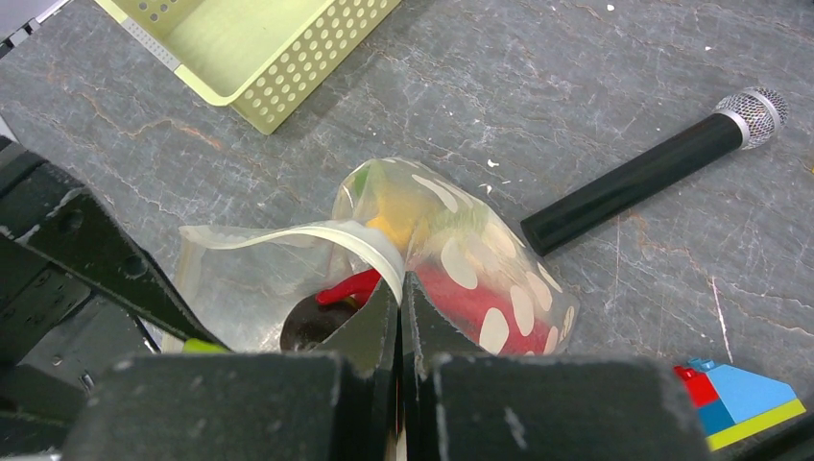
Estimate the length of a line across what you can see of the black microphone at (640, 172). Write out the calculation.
Real size ≈ 22.5 cm
Opposite edges: (523, 233), (783, 100)
Apparent size = √((783 − 523)² + (233 − 100)²) = 292 px
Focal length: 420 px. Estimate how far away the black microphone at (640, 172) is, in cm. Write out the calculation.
Depth = focal length × real size ÷ apparent size = 420 × 22.5 ÷ 292 = 32.4 cm
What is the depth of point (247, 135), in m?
0.43
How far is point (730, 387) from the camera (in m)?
0.30
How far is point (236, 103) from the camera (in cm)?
34.5
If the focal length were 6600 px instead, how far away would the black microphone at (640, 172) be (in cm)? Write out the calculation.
Depth = focal length × real size ÷ apparent size = 6600 × 22.5 ÷ 292 = 508.6 cm
